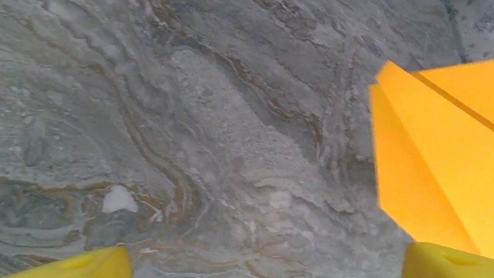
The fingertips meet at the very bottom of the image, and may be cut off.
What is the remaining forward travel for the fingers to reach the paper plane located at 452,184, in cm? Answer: 12.9 cm.
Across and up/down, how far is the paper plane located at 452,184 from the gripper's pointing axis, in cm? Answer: 12.6 cm right, 6.2 cm down.
